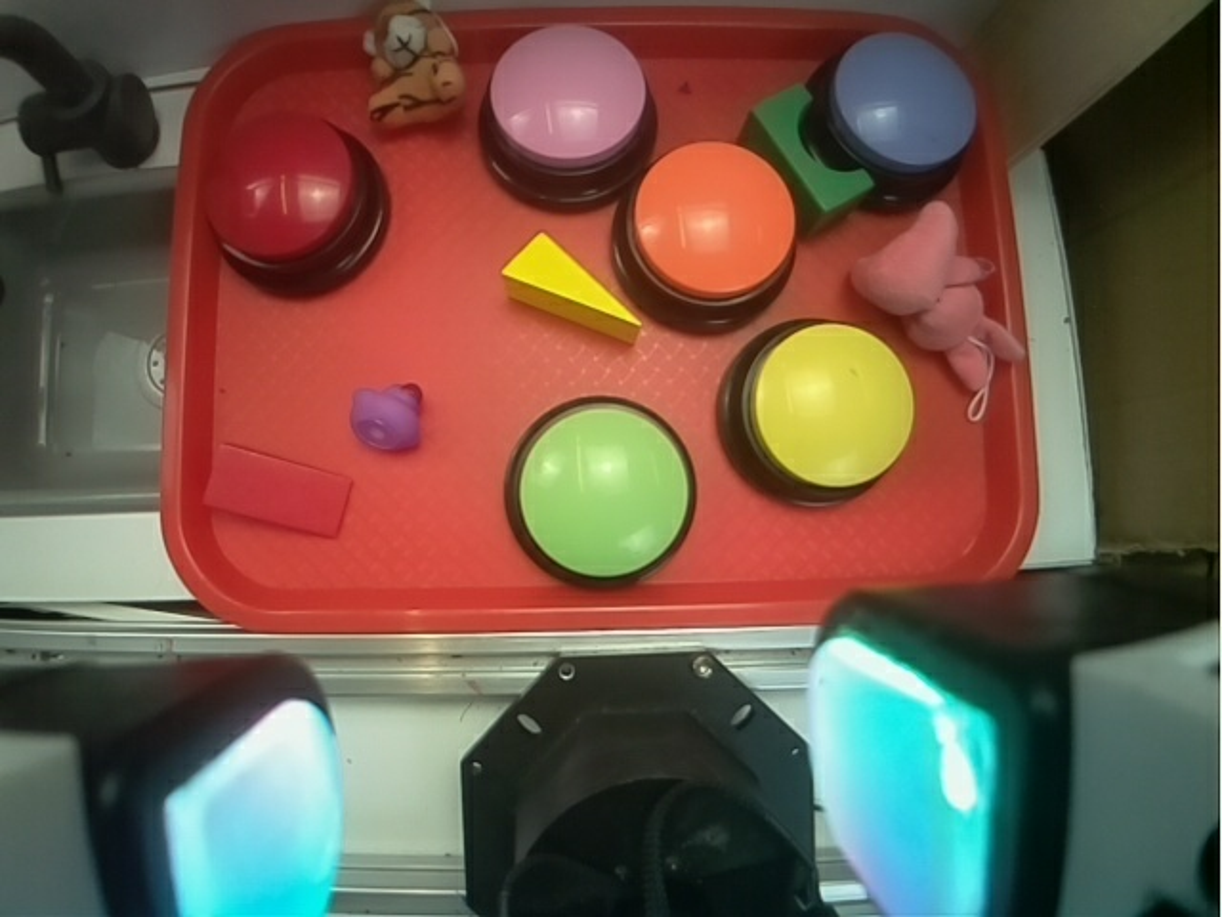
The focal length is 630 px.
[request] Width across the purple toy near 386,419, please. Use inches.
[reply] Approx. 1.2 inches.
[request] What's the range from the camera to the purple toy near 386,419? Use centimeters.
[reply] Approx. 27.0 centimeters.
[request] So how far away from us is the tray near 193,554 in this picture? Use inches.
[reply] Approx. 10.9 inches.
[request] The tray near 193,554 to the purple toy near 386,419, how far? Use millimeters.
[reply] Approx. 110 millimeters.
